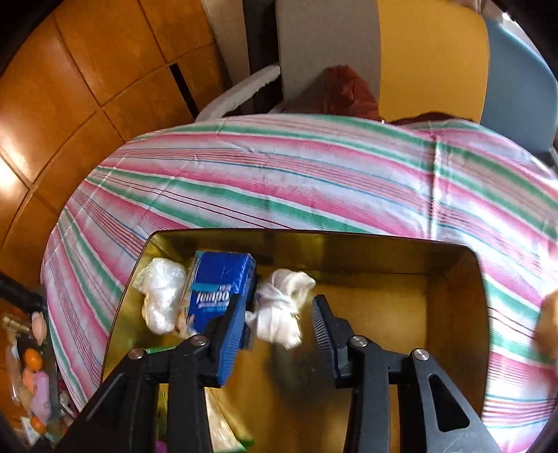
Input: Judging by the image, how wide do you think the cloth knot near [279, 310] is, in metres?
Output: about 0.034 m
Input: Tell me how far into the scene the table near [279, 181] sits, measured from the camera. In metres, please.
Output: about 0.226 m
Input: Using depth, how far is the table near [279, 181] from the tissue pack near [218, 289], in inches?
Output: about 5.3 in
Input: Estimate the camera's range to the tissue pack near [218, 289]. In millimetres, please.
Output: about 148 mm
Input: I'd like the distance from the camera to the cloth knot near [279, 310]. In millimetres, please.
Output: about 136 mm
